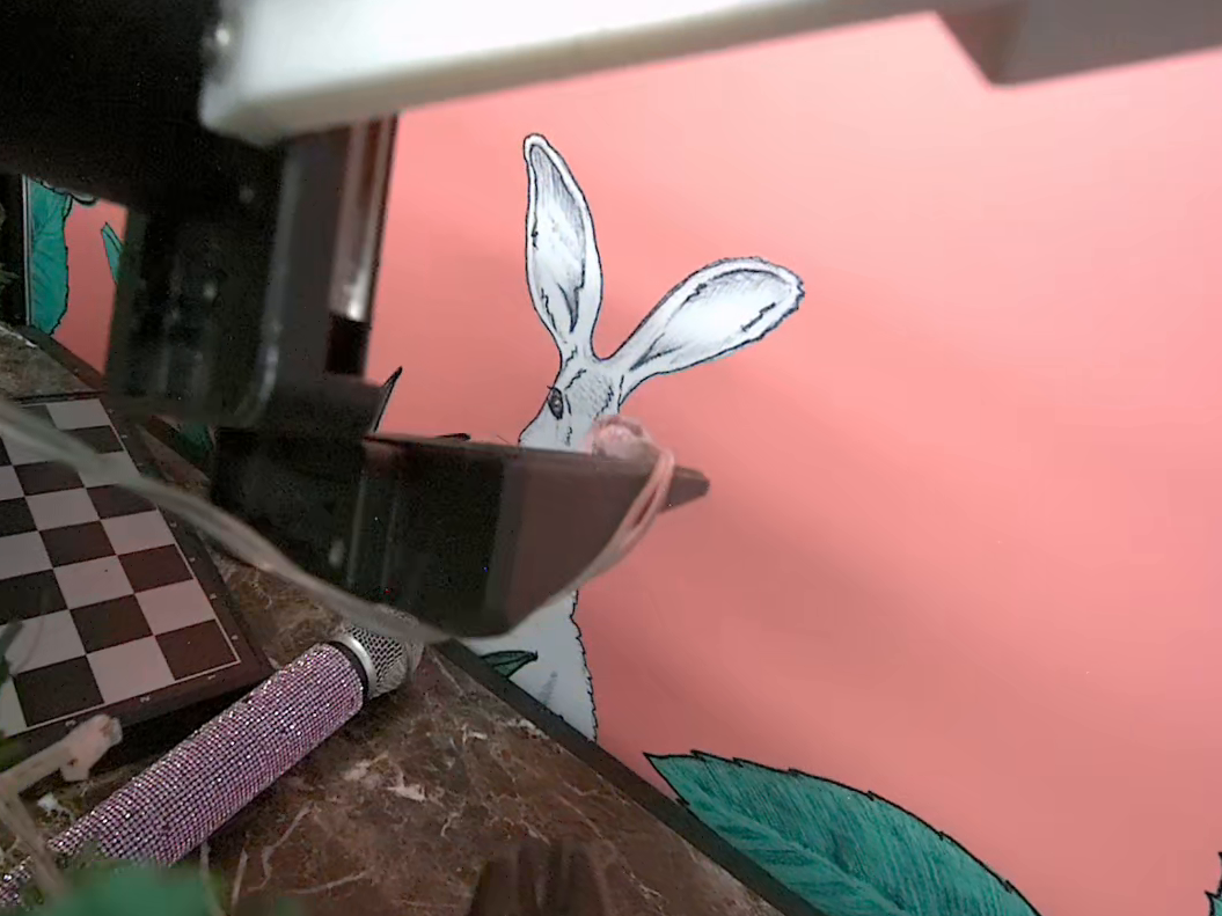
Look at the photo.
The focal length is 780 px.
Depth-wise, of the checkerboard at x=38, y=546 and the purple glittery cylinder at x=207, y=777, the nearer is the purple glittery cylinder.
